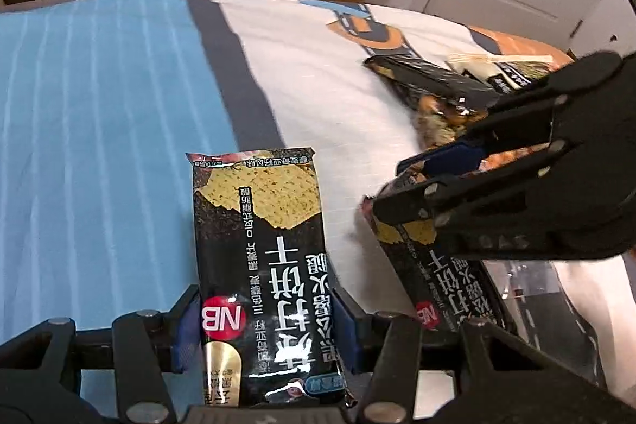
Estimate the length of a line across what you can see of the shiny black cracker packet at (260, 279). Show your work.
Real span ≈ 4.8 cm
Endpoints: (198, 283), (328, 275)
Span in pixels = √((328 − 198)² + (283 − 275)²) = 130 px
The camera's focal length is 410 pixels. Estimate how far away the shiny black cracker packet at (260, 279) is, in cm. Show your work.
Distance = focal length × real span ÷ span in pixels = 410 × 4.8 ÷ 130 = 15.1 cm
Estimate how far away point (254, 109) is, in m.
0.298
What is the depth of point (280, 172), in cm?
16.8
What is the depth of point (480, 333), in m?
0.084
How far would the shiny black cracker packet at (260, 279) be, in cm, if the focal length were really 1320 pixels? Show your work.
Distance = focal length × real span ÷ span in pixels = 1320 × 4.8 ÷ 130 = 48.7 cm
